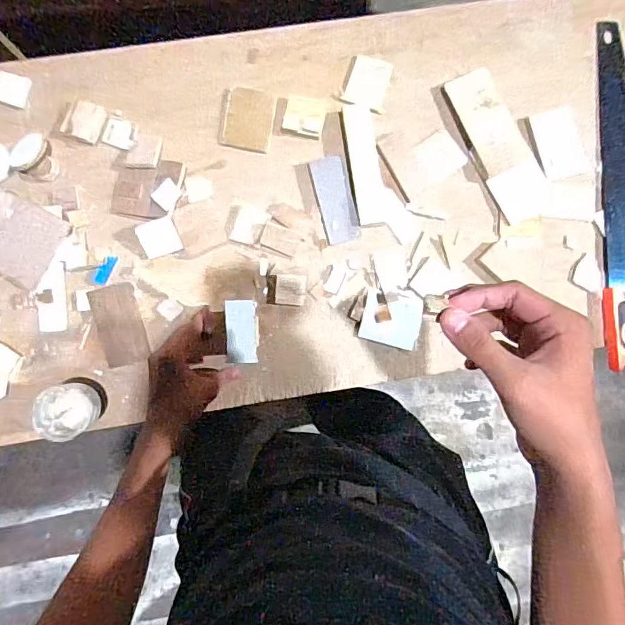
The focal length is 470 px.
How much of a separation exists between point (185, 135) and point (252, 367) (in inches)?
13.28

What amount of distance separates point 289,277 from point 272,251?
44 millimetres

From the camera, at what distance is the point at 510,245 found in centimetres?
67.4

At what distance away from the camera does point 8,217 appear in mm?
637

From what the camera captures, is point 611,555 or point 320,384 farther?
point 320,384

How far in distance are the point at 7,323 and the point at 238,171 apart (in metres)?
0.379

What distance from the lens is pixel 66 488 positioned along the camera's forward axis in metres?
1.472

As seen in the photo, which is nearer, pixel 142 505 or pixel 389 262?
pixel 142 505

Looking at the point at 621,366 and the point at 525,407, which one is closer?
the point at 525,407

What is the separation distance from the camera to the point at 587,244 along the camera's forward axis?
67.9 cm

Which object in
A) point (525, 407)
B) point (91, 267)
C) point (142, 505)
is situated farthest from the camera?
point (91, 267)

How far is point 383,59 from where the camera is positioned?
65.8cm

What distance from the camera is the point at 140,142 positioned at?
651 mm

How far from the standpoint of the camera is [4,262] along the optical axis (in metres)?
0.639

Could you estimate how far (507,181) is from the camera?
66.6 centimetres

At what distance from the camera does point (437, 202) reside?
2.194ft

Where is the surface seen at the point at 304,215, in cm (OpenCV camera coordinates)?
(-1.1, -13.7, 66.4)

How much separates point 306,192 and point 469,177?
0.233 meters

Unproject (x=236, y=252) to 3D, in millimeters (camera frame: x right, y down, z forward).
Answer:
(-107, -84, 664)

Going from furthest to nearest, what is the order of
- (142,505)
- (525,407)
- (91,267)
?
(91,267), (142,505), (525,407)

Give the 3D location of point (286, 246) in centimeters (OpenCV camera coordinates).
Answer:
(-3.7, -9.3, 65.8)

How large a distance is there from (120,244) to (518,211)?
562 millimetres

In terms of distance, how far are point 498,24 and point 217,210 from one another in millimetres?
491
